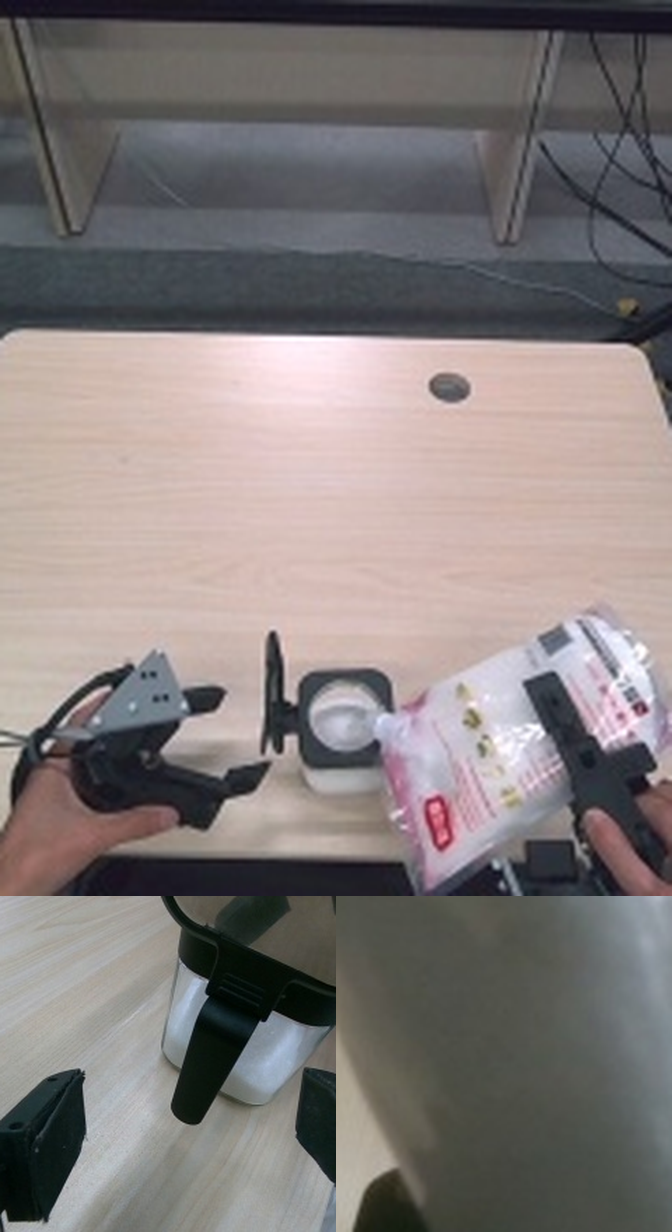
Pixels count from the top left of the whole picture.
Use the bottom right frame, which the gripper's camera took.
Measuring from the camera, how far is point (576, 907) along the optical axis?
0.051 metres

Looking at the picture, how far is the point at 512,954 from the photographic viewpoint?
0.053 m

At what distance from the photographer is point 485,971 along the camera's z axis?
0.179ft

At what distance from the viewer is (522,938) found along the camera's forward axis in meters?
0.052

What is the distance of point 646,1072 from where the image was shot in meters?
0.054

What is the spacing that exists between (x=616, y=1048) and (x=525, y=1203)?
0.051 feet

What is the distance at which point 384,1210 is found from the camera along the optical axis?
0.080 meters

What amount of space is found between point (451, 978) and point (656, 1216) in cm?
2.4

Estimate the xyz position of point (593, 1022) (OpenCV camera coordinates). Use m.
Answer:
(0.007, -0.003, 0.053)

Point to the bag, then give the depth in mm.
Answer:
(666, 1015), 53 mm

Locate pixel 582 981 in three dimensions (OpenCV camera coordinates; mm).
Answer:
(6, -6, 52)

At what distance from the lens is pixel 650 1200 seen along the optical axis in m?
0.057

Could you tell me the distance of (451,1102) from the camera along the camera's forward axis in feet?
0.199
